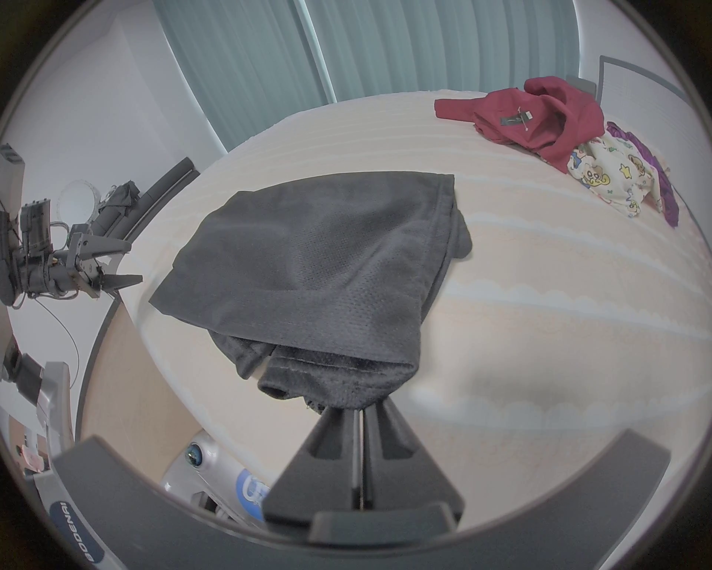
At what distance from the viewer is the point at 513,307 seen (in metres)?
0.104

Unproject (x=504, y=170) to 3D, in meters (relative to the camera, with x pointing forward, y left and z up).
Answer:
(0.182, -0.188, 0.146)

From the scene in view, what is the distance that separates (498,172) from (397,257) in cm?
20.4

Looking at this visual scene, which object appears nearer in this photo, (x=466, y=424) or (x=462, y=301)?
(x=466, y=424)

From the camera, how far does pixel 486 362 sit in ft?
0.300

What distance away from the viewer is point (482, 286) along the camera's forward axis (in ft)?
0.385

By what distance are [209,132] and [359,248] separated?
2736 mm

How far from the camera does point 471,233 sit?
0.143m

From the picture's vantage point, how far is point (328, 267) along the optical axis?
13.5cm

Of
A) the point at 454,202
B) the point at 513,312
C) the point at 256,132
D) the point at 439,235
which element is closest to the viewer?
the point at 513,312

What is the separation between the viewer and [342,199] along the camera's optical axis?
0.170m

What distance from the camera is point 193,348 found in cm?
14.0

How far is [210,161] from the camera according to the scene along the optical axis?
1.659 metres

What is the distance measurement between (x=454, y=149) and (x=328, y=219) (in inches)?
9.39

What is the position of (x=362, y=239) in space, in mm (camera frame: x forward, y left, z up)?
(143, -5, 35)

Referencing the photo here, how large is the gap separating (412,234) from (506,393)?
11.4cm

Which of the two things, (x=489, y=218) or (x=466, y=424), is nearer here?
(x=466, y=424)

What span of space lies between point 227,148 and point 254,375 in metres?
2.844

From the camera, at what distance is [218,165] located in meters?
0.653

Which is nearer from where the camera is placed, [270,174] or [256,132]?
[270,174]

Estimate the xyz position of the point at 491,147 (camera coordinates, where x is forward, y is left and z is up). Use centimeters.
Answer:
(22.0, -21.2, 21.5)

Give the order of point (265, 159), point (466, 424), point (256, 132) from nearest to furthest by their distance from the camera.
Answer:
point (466, 424), point (265, 159), point (256, 132)

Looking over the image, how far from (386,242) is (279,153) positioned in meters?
0.473
